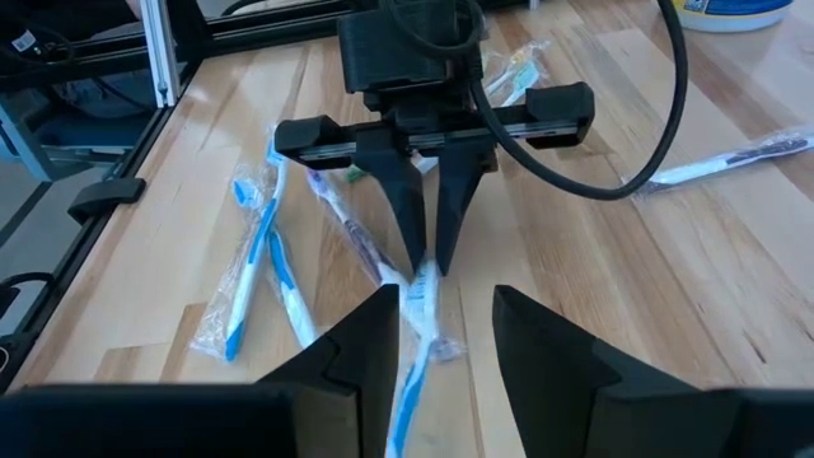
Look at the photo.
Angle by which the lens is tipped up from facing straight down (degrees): 42
